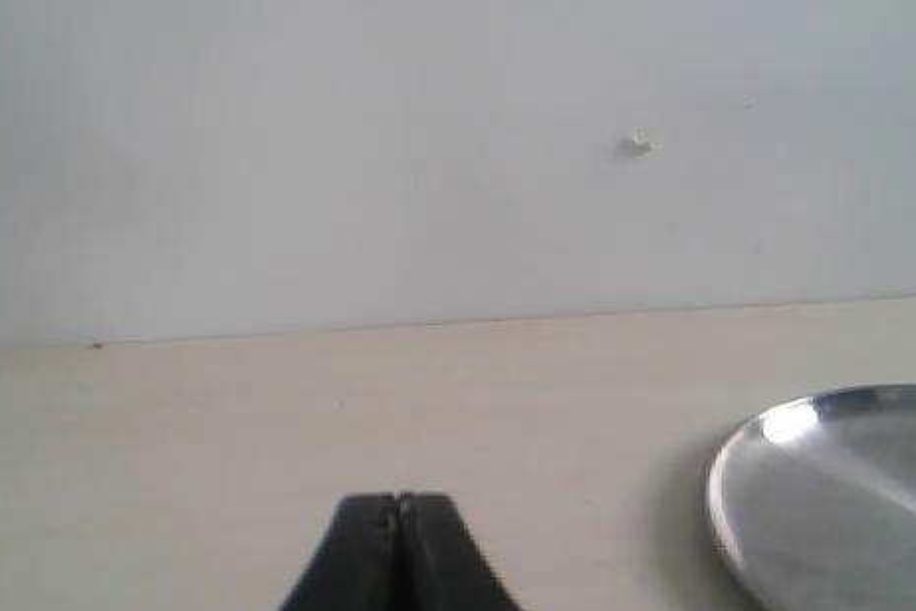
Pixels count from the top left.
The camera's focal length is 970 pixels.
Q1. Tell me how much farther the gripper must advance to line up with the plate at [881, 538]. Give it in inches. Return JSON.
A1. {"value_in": 11.2}

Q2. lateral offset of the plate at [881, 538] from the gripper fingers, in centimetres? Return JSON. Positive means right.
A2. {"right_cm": 22.2}

